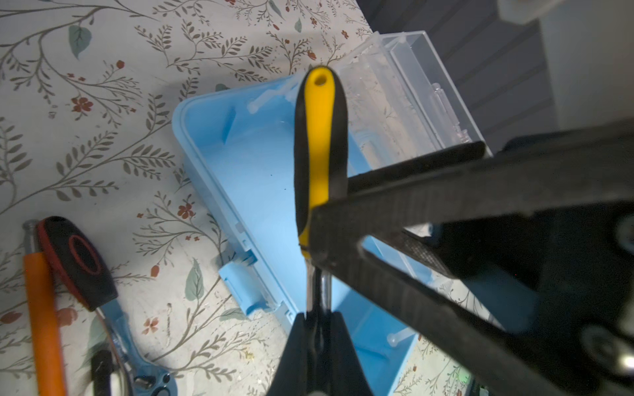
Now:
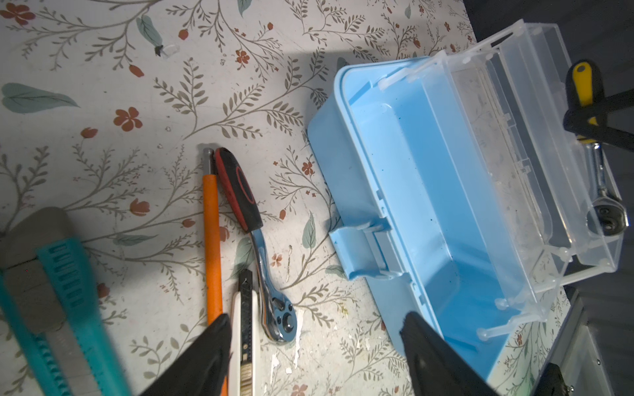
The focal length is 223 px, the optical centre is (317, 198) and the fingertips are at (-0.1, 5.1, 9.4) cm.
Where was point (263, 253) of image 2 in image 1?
[123, 326]
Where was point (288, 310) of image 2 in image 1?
[161, 383]
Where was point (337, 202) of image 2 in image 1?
[228, 238]
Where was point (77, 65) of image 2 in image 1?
out of view
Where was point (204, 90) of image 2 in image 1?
[25, 153]
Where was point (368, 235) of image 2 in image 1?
[247, 268]
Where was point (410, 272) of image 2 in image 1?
[285, 300]
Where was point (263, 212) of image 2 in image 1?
[126, 275]
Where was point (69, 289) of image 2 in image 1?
out of view
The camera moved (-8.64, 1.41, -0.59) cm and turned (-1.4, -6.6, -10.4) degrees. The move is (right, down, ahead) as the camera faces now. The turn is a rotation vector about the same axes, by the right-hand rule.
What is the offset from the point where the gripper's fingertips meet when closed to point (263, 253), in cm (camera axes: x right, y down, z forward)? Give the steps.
Match in image 1: (123, 326)
Lens distortion: small
With the camera's turn undone = (123, 326) rotated by (1.4, 6.6, 10.4) degrees = (149, 277)
Parallax in x = 149 − 263 = -114 px
Pixels from centre = 149 − 317 = -168 px
Depth = (focal length × move right − pixels from centre × move ahead) / parallax = (223 × (-8.64) − (-168) × (-0.59)) / (-114) = (-1926.72 − 99.12) / (-114) = -2025.84 / (-114) = 17.8 cm
Right of the camera ≈ -4.3 cm
Down from the camera ≈ 4.1 cm
From the fingertips = (right, down, depth) − fingertips = (-4.3, 4.1, 17.8) − (-0.1, 5.1, 9.4) = (-4.2, -1.0, 8.4) cm
Would closing now pinch that exact spot? no
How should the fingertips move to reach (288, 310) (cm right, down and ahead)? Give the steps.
Match in image 1: (161, 383)
Lens distortion: small
With the camera's turn undone = (161, 383) rotated by (1.4, 6.6, 10.4) degrees = (172, 335)
Parallax in x = 172 − 288 = -116 px
Pixels from centre = 172 − 317 = -145 px
Depth = (focal length × move right − pixels from centre × move ahead) / parallax = (223 × (-8.64) − (-145) × (-0.59)) / (-116) = (-1926.72 − 85.55) / (-116) = -2012.27 / (-116) = 17.3 cm
Right of the camera ≈ -2.3 cm
Down from the camera ≈ 8.2 cm
From the fingertips = (right, down, depth) − fingertips = (-2.3, 8.2, 17.3) − (-0.1, 5.1, 9.4) = (-2.2, 3.1, 7.9) cm
Would closing now pinch that exact spot? no
